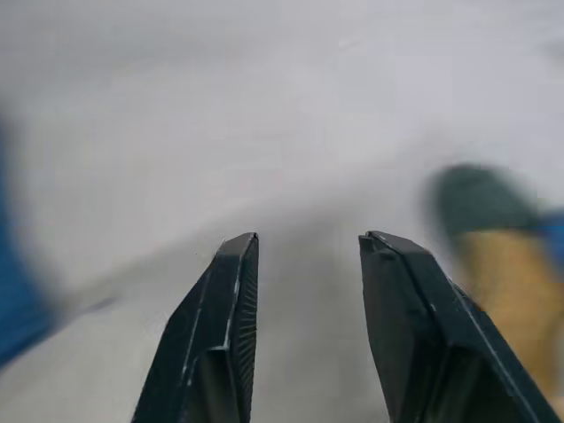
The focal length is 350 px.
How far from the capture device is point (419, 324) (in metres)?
0.061

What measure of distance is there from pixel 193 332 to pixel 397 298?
1.52 inches

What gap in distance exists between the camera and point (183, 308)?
0.066m

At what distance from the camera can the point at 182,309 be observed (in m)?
0.066

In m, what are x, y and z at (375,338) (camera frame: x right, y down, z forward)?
(0.022, 0.030, 0.082)

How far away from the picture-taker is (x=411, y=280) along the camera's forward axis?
68mm

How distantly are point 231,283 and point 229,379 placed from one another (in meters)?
0.017

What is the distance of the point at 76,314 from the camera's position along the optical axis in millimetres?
122

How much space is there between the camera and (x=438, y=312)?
6.1 cm

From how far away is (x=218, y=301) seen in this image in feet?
0.216

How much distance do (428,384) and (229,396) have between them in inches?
1.39

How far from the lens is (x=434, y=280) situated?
0.068m

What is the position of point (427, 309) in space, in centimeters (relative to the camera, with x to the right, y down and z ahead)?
(2.6, 1.7, 6.2)

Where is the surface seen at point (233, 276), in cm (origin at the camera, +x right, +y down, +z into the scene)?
(-1.0, 1.3, 7.1)

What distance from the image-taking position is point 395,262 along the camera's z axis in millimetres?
73
